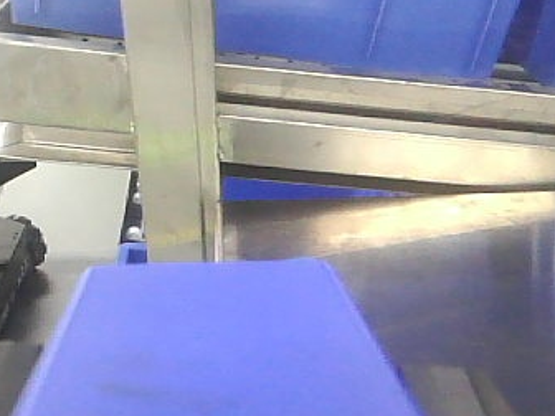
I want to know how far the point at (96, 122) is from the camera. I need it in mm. 652 millimeters
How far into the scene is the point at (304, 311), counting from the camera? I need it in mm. 106 millimeters
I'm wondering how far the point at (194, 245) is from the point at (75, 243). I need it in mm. 1321 millimeters
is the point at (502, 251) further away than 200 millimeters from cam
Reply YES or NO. YES
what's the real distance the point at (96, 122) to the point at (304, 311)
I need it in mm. 573 millimeters
